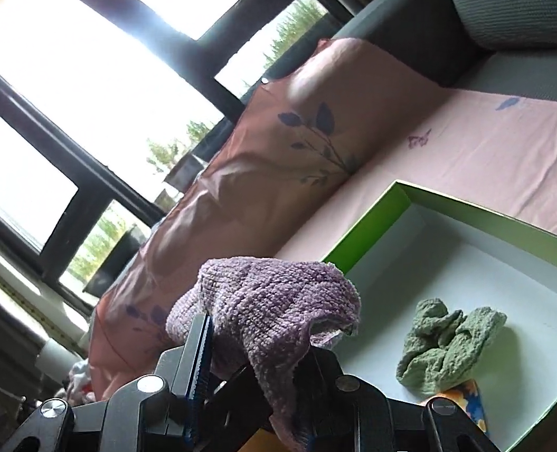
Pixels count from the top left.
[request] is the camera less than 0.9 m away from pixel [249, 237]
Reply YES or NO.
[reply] YES
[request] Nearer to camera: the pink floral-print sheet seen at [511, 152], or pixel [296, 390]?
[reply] pixel [296, 390]
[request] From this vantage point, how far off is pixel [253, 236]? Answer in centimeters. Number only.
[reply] 65
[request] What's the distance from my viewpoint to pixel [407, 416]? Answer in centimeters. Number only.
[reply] 7
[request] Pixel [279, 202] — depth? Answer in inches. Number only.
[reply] 25
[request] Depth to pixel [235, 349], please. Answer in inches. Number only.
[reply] 4
